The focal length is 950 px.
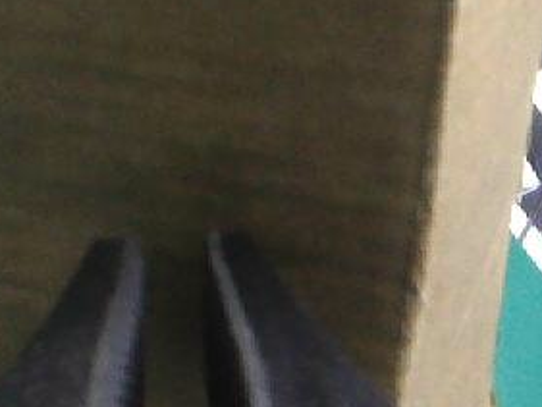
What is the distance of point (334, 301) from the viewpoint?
0.398ft

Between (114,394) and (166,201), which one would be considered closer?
(114,394)

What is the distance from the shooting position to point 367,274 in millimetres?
119

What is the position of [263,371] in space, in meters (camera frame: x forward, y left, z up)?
(0.088, 0.001, -0.015)

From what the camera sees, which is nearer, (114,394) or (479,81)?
(114,394)

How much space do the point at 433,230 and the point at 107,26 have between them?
0.046 meters

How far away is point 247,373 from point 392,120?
3.6 cm

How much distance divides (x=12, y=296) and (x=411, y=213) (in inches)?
2.31

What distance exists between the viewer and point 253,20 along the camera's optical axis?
108 millimetres

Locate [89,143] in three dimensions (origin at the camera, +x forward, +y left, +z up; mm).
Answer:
(122, 23, 7)

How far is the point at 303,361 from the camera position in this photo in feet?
0.295

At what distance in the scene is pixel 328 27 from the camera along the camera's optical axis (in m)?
0.106

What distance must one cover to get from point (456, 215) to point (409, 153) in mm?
21

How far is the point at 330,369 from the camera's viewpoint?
0.089 meters

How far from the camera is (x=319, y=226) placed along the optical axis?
11.8 cm

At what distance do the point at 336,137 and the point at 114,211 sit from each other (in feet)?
0.105

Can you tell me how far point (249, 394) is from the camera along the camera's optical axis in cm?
8.6

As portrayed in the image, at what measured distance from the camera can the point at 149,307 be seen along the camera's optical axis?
5.09 inches

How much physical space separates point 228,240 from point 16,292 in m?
0.038

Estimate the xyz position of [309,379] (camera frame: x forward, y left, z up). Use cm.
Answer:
(8.7, -0.3, -1.5)
